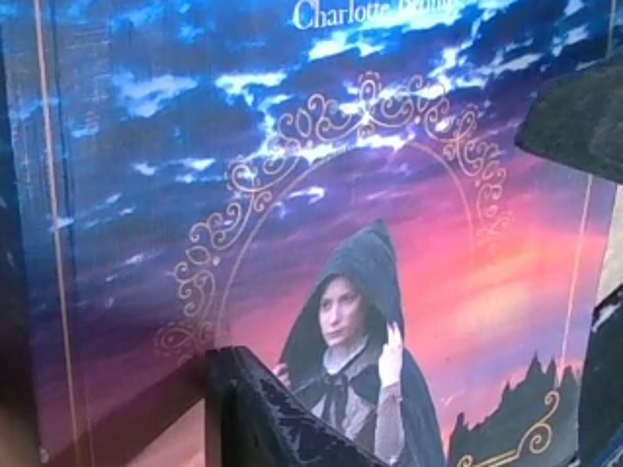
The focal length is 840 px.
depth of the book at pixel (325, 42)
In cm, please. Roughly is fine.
15
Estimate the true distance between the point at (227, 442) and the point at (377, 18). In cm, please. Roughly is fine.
8
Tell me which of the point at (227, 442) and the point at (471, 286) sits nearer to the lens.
point at (227, 442)
